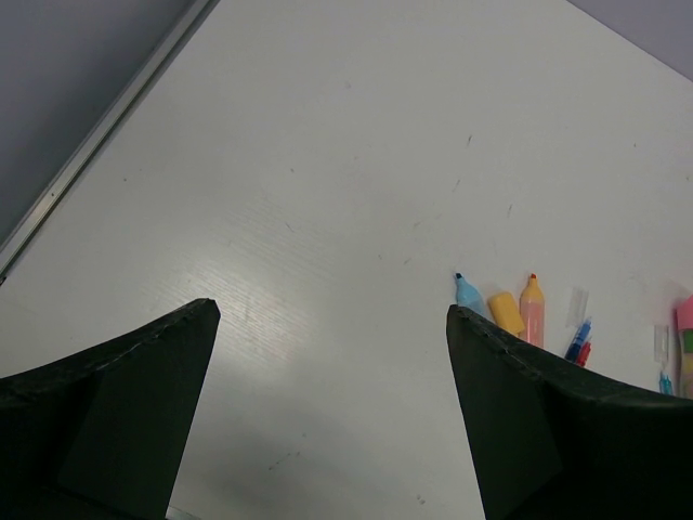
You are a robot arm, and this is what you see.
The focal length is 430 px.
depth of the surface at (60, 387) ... 7.3 centimeters
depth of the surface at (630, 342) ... 45.0 centimeters
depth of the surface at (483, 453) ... 10.9 centimeters
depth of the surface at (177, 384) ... 11.7 centimeters
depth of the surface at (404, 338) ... 39.5 centimeters
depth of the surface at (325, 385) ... 37.0 centimeters
